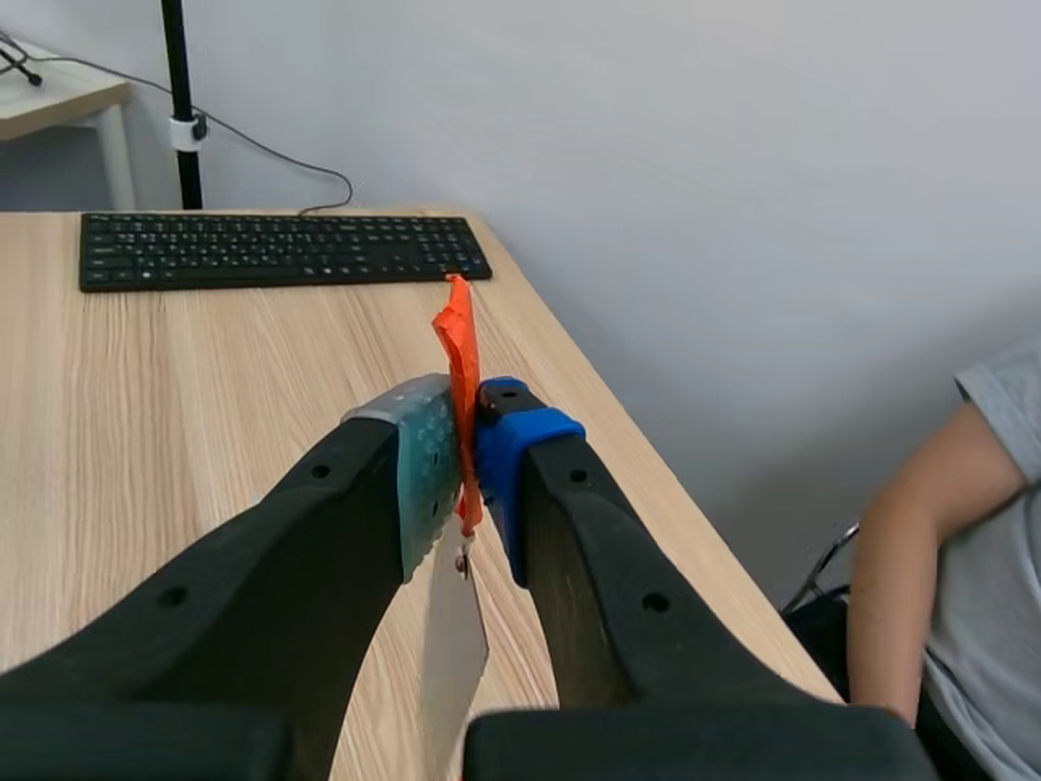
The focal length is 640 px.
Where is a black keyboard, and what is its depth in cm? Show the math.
Pixel: (127, 251)
Edge pixels: (82, 253), (482, 253)
Apparent span = 482 - 82 = 400 px
Physical span ≈ 40.8 cm
Distance from the camera = focal length · physical span / apparent span = 640 · 40.8 / 400 = 65.3 cm
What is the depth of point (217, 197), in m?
0.950
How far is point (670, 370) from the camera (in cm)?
93.4
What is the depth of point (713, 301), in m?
0.855
